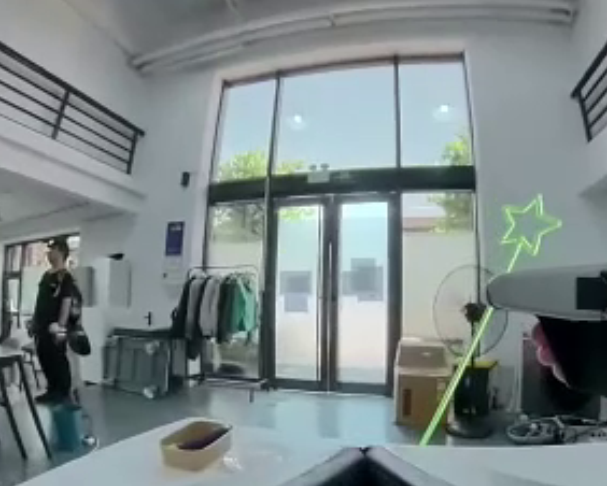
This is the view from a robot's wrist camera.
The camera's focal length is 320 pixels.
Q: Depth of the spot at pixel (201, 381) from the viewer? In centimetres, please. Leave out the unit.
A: 423.1
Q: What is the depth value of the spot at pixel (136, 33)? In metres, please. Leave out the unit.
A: 4.806
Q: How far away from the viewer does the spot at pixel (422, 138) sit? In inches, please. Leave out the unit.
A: 159.0
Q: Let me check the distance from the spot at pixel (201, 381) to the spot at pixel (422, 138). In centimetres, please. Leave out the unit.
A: 444.2
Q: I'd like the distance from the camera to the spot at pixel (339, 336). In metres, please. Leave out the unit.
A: 3.896
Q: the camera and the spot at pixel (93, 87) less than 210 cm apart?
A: No
